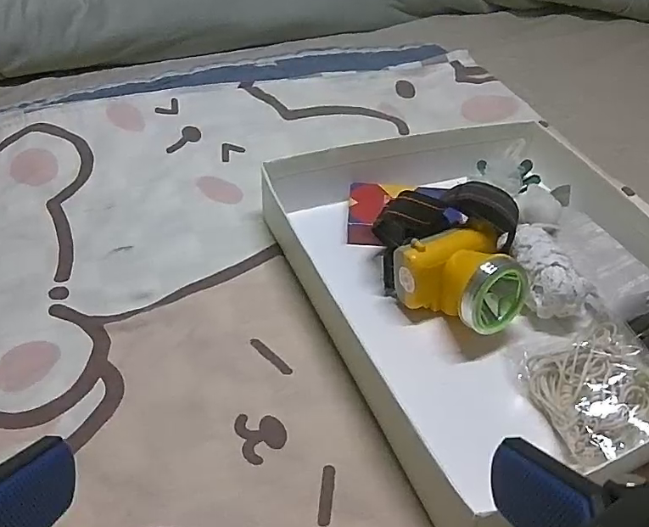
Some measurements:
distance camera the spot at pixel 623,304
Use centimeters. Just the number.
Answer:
42.7
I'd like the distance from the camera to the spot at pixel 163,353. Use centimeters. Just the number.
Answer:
39.3
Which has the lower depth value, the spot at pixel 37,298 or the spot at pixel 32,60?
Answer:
spot at pixel 37,298
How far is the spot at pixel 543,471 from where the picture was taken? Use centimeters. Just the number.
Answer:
11.5
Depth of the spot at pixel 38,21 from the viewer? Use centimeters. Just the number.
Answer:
67.6
